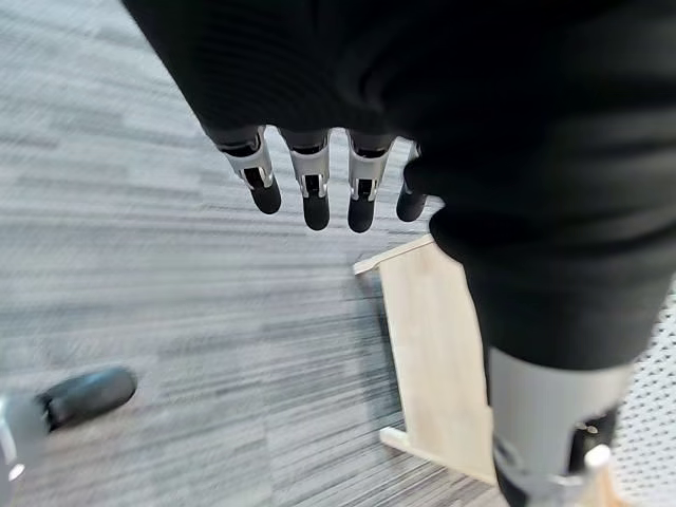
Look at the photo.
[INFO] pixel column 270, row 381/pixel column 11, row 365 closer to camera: Pixel column 11, row 365.
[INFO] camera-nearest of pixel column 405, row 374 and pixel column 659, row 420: Pixel column 659, row 420.
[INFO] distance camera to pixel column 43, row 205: 50.0 cm.
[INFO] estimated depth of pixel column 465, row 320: 53.0 cm.
